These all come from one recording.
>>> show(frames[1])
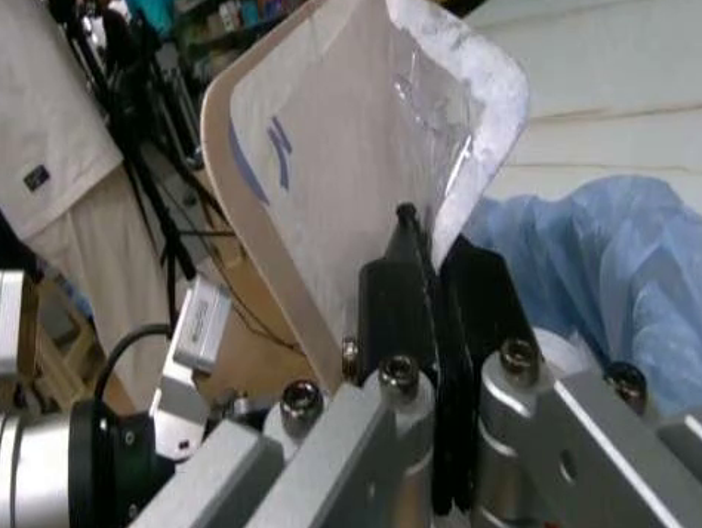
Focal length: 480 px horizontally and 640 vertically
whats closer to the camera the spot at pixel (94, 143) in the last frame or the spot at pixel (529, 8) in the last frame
The spot at pixel (529, 8) in the last frame
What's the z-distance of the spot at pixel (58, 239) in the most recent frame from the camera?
124.3 centimeters
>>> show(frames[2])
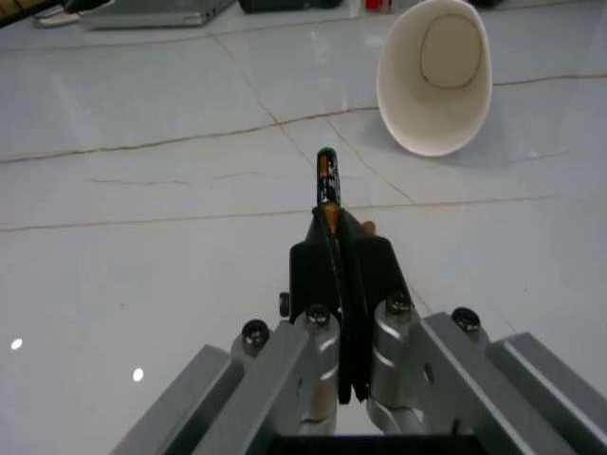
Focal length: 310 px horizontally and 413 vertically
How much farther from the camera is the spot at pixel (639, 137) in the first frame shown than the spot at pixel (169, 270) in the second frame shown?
22.5 centimeters
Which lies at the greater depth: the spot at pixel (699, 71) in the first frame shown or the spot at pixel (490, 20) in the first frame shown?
The spot at pixel (490, 20) in the first frame shown
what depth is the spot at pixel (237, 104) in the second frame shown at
36.5 centimeters
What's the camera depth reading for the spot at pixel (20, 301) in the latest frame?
22.0 centimeters
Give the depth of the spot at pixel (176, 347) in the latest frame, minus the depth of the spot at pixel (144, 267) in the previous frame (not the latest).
-120.9 centimeters
